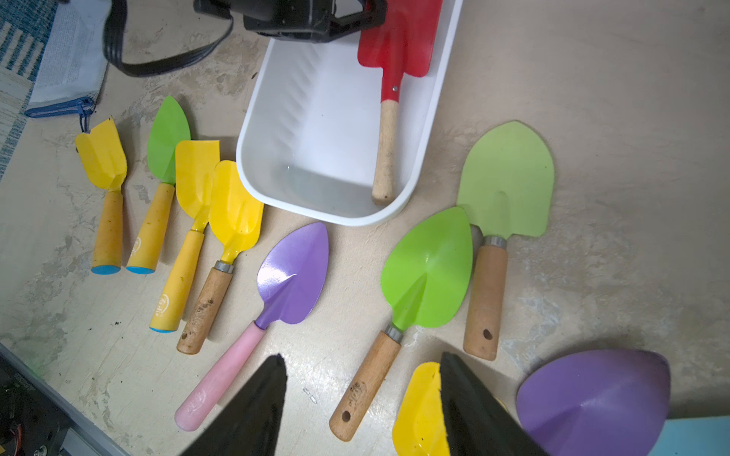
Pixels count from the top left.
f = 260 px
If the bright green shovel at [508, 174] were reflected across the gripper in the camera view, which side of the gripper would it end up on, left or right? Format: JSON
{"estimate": "left"}
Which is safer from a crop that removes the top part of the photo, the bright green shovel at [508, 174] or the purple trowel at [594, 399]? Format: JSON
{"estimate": "the purple trowel"}
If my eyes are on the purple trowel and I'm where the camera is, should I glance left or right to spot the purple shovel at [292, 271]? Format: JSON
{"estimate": "left"}
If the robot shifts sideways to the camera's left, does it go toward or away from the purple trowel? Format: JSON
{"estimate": "away from"}
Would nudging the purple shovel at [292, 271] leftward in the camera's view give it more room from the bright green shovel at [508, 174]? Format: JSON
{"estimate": "yes"}
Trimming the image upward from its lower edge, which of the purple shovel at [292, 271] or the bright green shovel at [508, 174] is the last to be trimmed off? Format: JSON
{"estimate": "the bright green shovel"}
